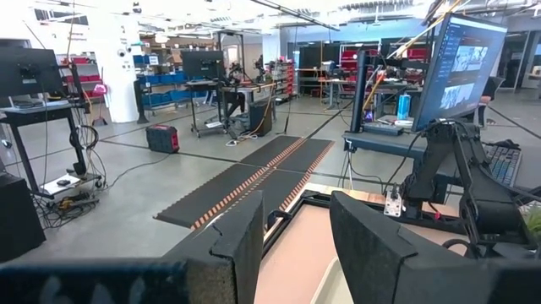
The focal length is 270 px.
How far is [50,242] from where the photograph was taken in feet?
7.865

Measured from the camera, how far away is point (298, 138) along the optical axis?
17.133 feet

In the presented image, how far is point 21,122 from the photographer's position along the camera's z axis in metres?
2.701

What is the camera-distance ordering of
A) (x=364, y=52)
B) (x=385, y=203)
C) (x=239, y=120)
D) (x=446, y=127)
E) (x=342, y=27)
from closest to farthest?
(x=446, y=127) < (x=385, y=203) < (x=364, y=52) < (x=239, y=120) < (x=342, y=27)

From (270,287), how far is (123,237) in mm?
2285

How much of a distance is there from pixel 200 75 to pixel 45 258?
4354mm

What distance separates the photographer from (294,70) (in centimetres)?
716.9

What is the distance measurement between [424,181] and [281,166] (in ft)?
10.339

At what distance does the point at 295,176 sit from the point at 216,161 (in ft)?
4.363

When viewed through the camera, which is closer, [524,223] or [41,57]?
[524,223]

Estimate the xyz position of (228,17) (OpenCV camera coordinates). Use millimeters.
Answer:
(-1105, -3411, 6761)

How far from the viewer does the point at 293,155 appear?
4358mm

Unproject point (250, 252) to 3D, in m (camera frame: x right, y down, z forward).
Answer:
(-0.006, 0.028, 0.078)

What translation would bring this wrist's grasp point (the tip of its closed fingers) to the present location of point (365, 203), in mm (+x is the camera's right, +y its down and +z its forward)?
(338, 164, 918)

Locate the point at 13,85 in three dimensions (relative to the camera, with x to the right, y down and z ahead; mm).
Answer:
(-2518, -666, 2622)

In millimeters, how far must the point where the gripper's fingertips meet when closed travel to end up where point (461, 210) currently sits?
522

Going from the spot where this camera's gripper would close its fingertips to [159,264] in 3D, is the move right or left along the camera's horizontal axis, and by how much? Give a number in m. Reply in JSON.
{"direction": "left", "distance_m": 0.025}

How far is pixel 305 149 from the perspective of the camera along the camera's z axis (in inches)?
183.90

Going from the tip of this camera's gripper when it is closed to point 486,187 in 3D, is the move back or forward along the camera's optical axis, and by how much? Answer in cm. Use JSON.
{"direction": "forward", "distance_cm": 36.1}

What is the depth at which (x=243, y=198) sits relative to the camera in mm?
3064

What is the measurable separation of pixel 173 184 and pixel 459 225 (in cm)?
322.5

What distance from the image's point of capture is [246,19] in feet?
22.346

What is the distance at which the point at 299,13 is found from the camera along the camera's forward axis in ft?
22.208

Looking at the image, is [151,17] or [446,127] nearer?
[446,127]

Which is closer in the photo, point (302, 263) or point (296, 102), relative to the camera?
point (302, 263)

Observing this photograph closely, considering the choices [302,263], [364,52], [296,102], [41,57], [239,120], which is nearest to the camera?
[302,263]

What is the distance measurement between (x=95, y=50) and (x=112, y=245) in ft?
17.766
